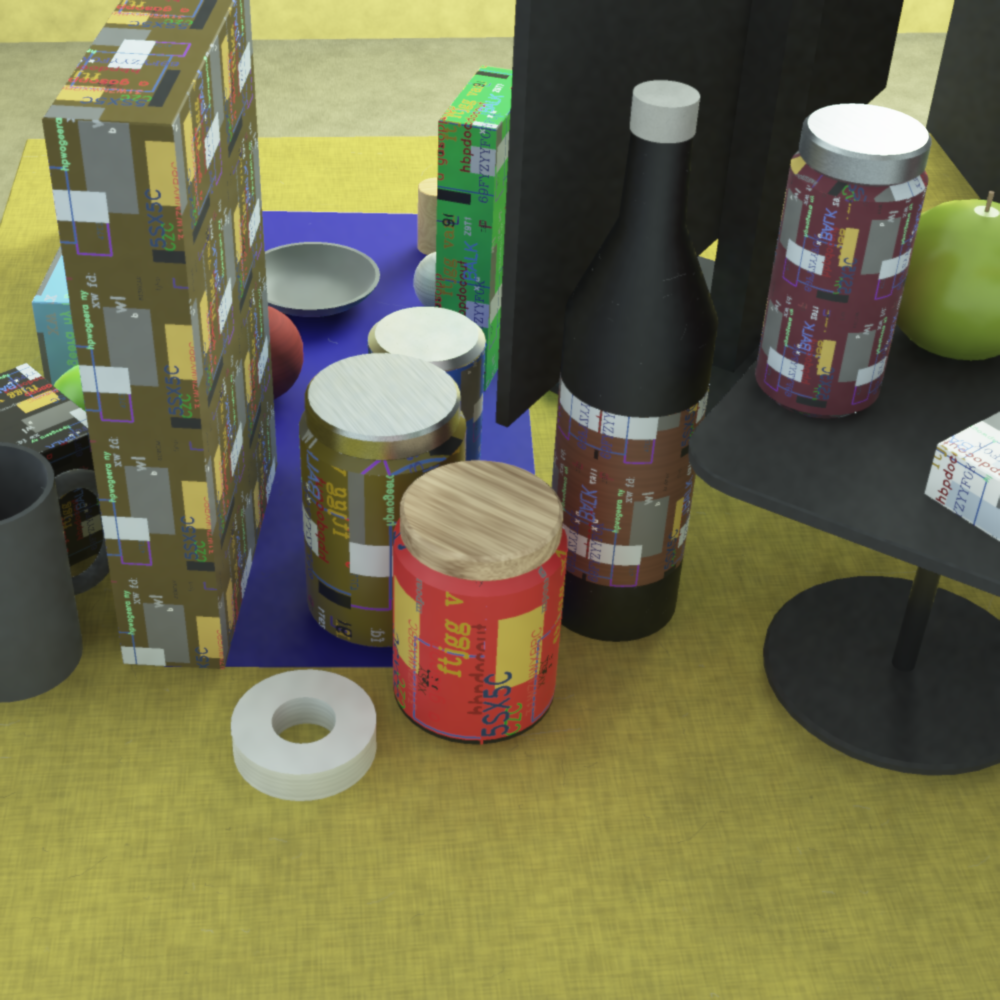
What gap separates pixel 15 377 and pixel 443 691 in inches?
12.75

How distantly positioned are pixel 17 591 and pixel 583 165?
35.6 centimetres

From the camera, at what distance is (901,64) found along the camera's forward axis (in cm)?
377.2

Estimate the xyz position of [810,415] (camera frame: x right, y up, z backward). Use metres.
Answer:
(0.148, 0.040, -0.731)

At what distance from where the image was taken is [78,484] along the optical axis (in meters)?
0.785

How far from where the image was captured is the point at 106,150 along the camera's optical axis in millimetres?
634

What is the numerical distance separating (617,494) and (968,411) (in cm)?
17.6

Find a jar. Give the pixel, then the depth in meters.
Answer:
[842,258], 0.675 meters

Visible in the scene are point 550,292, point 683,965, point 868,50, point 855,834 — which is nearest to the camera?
point 683,965

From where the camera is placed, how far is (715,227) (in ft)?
3.263

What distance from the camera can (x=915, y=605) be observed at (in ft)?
2.619

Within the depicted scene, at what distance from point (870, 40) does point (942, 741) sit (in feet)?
1.921

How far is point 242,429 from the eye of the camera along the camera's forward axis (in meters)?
0.828

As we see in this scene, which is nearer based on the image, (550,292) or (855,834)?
(855,834)

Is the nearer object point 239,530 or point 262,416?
point 239,530

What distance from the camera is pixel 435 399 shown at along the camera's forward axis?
0.774 metres

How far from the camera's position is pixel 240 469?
32.64 inches

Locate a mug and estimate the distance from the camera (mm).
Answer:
(38, 575), 757 mm

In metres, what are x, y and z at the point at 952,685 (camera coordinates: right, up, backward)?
(0.241, -0.099, -0.818)
